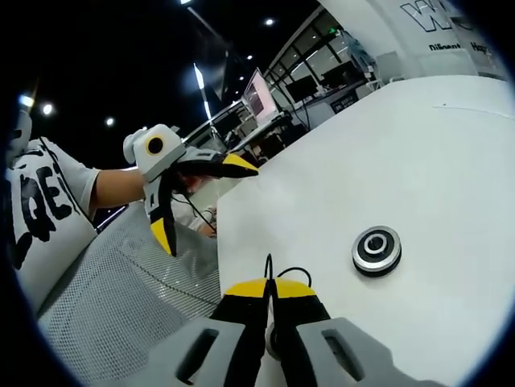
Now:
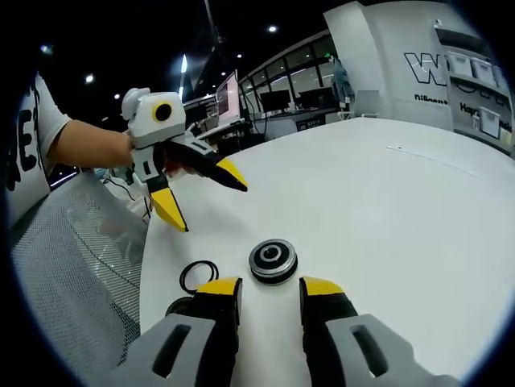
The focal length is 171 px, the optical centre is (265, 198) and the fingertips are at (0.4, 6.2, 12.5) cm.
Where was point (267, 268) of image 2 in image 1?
[373, 261]
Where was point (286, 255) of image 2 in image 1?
[391, 244]
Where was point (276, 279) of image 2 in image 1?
[384, 270]
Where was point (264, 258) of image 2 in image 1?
[369, 250]
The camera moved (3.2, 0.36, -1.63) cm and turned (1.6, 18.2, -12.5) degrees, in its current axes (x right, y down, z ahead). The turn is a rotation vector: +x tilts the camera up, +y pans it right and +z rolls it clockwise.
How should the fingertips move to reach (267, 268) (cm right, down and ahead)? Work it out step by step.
Match in image 1: (373, 261)
Lens distortion: too large to triangulate
Depth ≈ 13.7 cm
Right of the camera ≈ 0.2 cm
Down from the camera ≈ 6.0 cm
From the fingertips = (right, down, depth) - fingertips = (0.2, 6.0, 13.7) - (0.4, 6.2, 12.5) = (-0.2, -0.2, 1.2) cm
Would closing now pinch that exact spot? maybe
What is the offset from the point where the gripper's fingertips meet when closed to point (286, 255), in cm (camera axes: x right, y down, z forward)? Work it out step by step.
Match in image 1: (391, 244)
Lens distortion: too large to triangulate
Depth ≈ 14.3 cm
Right of the camera ≈ 1.8 cm
Down from the camera ≈ 5.0 cm
From the fingertips = (right, down, depth) - fingertips = (1.8, 5.0, 14.3) - (0.4, 6.2, 12.5) = (1.4, -1.2, 1.8) cm
Would closing now pinch that exact spot? no
